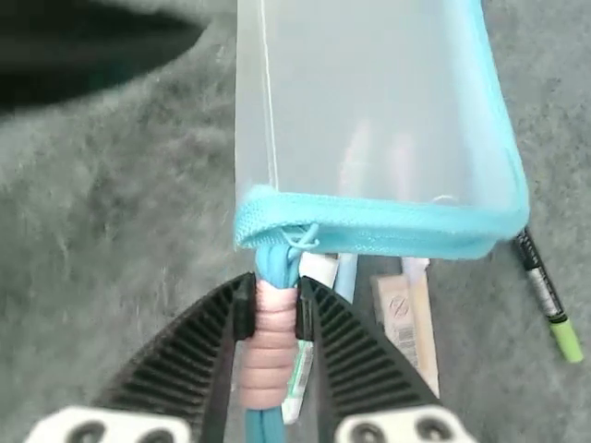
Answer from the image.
What's nearer the camera in this picture, the spot at (573, 113) or the spot at (284, 222)? The spot at (284, 222)
What's the distance from my viewpoint to the spot at (409, 223)? ~5.3 inches
what is distance of the spot at (83, 252) to the camera ~8.1 inches
Distance of the spot at (573, 113) relative to the spot at (409, 223)? ~7.5 inches
The spot at (183, 350): less than 9 inches from camera? Yes
Calculate the distance from the spot at (284, 222) to the spot at (183, 350). ~1.8 inches
